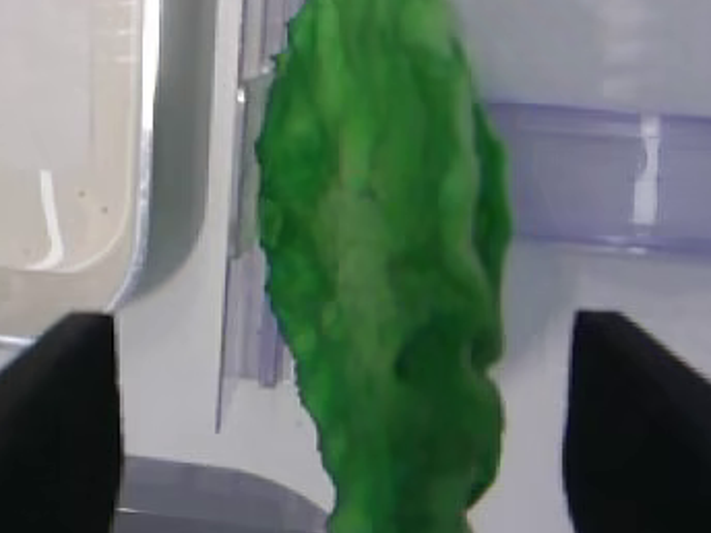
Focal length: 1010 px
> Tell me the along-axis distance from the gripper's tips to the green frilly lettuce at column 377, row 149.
approx. 4.3 centimetres
